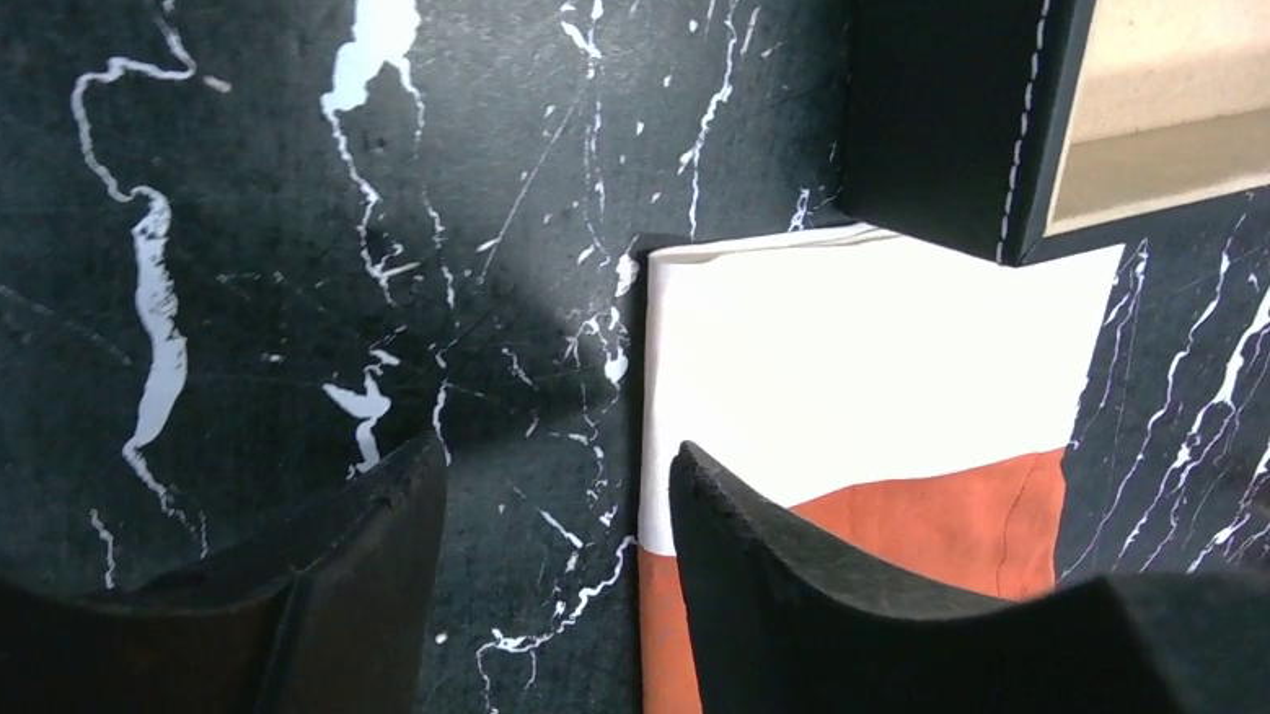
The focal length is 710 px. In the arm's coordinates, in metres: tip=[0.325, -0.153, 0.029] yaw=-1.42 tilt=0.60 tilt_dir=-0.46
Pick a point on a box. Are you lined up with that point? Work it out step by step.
Box: pixel (1060, 88)
Spot straight below the gripper: (532, 423)
Gap right in the image ≈ 0.075 m
Gap up in the image ≈ 0.073 m
Image right, in the arm's axes = (cos(yaw), sin(yaw)) = (cos(-1.42), sin(-1.42)) = (0.150, -0.989)
Image up, in the arm's axes = (-sin(yaw), cos(yaw)) = (0.989, 0.150)
Move = gap right * image right + gap up * image up = 0.075 * (0.150, -0.989) + 0.073 * (0.989, 0.150) = (0.083, -0.063) m
Target = tip + move = (0.325, -0.153) + (0.083, -0.063) = (0.408, -0.216) m
Length of the move = sqrt(0.083^2 + (-0.063)^2) = 0.104 m
Lined up (within 0.02 m)? 0.104 >= 0.02, so no
